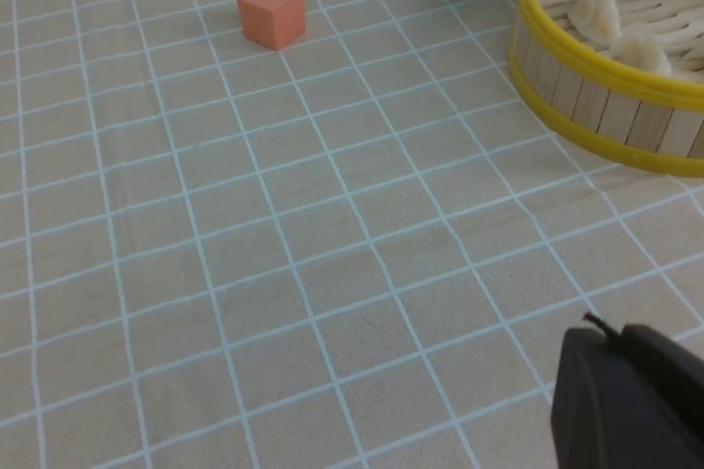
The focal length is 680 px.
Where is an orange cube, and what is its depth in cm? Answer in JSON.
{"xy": [272, 1], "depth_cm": 50.0}
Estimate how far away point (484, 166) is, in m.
0.43
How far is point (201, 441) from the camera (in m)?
0.32
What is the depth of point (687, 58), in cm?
43.9
